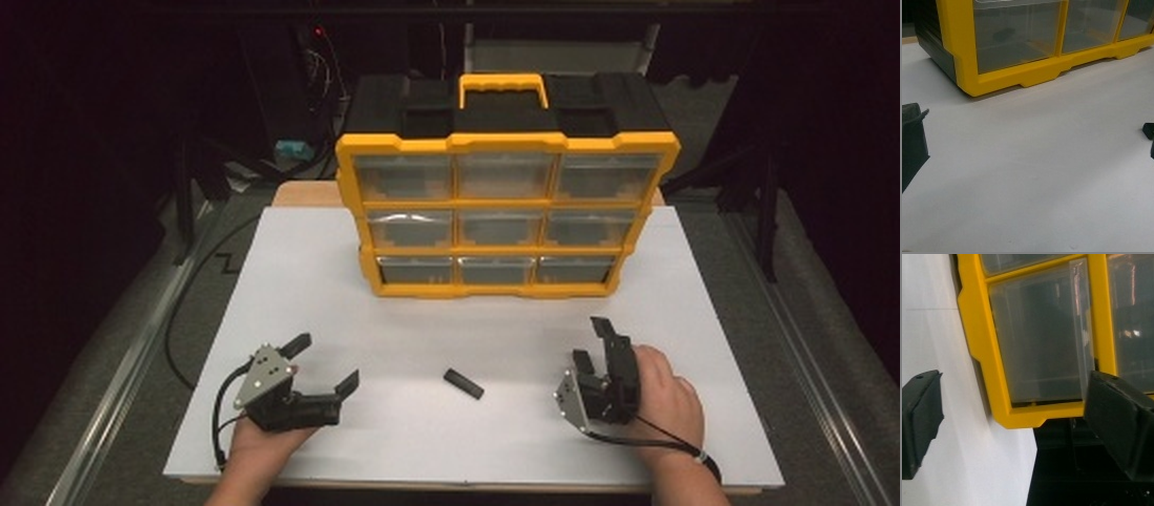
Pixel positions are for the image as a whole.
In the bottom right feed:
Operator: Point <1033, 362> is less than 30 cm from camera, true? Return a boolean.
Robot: True
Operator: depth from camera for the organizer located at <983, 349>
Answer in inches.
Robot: It's roughly 7.8 in from the lens.
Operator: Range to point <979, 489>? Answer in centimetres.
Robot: Around 19.1 cm.
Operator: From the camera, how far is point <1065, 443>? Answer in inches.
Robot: About 50.5 in from the camera.
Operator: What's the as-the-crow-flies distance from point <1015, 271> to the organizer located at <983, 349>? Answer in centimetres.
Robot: Estimated: 6.9 cm.
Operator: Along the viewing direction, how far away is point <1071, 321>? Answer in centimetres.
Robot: Approximately 19.3 cm.
